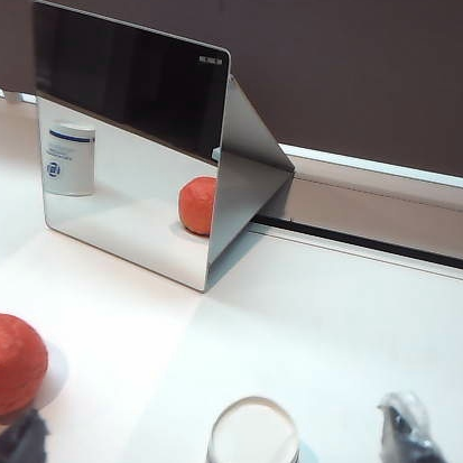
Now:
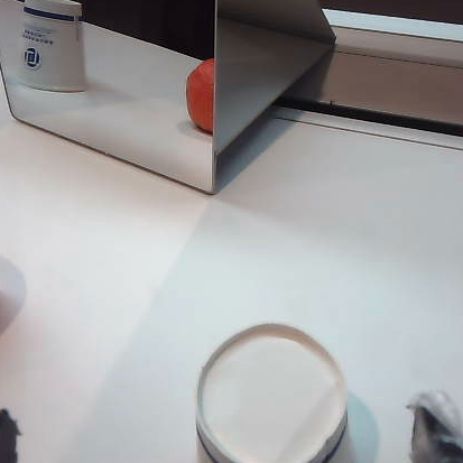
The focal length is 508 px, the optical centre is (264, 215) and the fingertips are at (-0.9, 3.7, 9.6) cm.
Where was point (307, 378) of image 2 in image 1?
[275, 431]
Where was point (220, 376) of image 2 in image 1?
[224, 429]
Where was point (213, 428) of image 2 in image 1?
[221, 460]
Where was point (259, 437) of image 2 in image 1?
out of view
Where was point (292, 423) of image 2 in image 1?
[266, 457]
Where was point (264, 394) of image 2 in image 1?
[250, 440]
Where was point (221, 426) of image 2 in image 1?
[225, 459]
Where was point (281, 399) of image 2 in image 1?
[260, 443]
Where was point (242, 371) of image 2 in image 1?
[237, 427]
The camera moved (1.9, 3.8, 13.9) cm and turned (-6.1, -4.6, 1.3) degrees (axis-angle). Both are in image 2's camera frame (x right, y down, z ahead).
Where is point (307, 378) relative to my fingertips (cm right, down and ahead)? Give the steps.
Match in image 1: (275, 431)
Lens distortion: small, but the parallax is too slight for a reliable depth
Depth by eye ≈ 18.5 cm
Right of the camera = (x − centre x) × depth / focal length = (307 − 264) × 18.5 / 508 = 1.6 cm
Down from the camera = (y − centre y) × depth / focal length = (378 − 215) × 18.5 / 508 = 5.9 cm
From the fingertips = (right, down, depth) − fingertips = (1.6, 5.9, 18.5) − (-0.9, 3.7, 9.6) = (2.5, 2.2, 8.9) cm
Is that point where the fingertips would close? no
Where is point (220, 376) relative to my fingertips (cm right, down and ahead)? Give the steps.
Match in image 1: (224, 429)
Lens distortion: small
Without the rotation = (224, 429) rotated by (6.1, 4.6, -1.3) degrees = (270, 368)
Parallax in x = 270 − 220 = 50 px
Pixels from centre = 270 − 264 = 6 px
Depth = (focal length × move right − pixels from centre × move ahead) / parallax = (508 × 1.9 − 6 × 13.9) / 50 = (965.2 − 83.4) / 50 = 881.8 / 50 = 17.6 cm
Right of the camera = (x − centre x) × depth / focal length = (220 − 264) × 17.6 / 508 = -1.5 cm
Down from the camera = (y − centre y) × depth / focal length = (376 − 215) × 17.6 / 508 = 5.6 cm
From the fingertips = (right, down, depth) − fingertips = (-1.5, 5.6, 17.6) − (-0.9, 3.7, 9.6) = (-0.6, 1.9, 8.0) cm
Is that point where the fingertips would close? no
